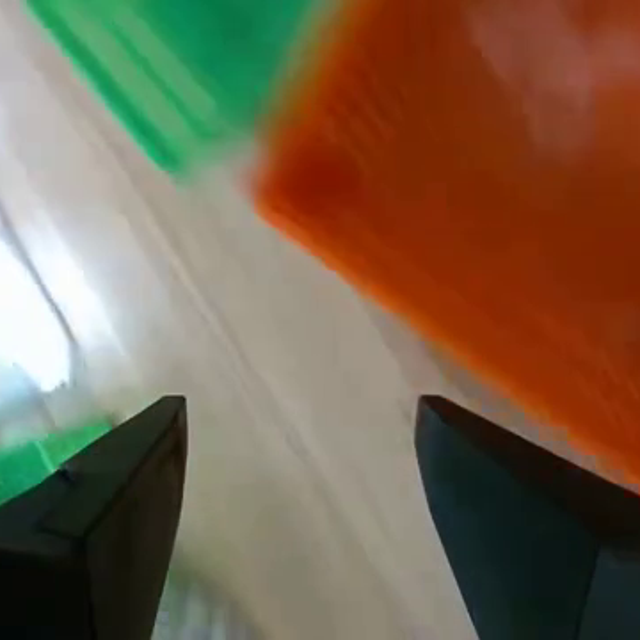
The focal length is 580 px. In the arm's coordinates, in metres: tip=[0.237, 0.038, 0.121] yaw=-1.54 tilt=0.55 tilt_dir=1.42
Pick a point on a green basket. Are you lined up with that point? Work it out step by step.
Green basket: pixel (180, 59)
Spot straight below the gripper: (479, 288)
Offset right in the picture: about -0.147 m
Offset up in the picture: about 0.103 m
Picture right, in the arm's axes = (cos(yaw), sin(yaw)) = (cos(-1.54), sin(-1.54)) = (0.031, -1.000)
Picture up, in the arm's axes = (-sin(yaw), cos(yaw)) = (1.000, 0.031)
Move = offset right * picture right + offset up * picture up = -0.147 * (0.031, -1.000) + 0.103 * (1.000, 0.031) = (0.098, 0.150) m
Target = tip + move = (0.237, 0.038) + (0.098, 0.150) = (0.335, 0.188) m
Distance to move = sqrt(0.098^2 + 0.150^2) = 0.179 m
Lined up (within 0.02 m)? 0.179 >= 0.02, so no
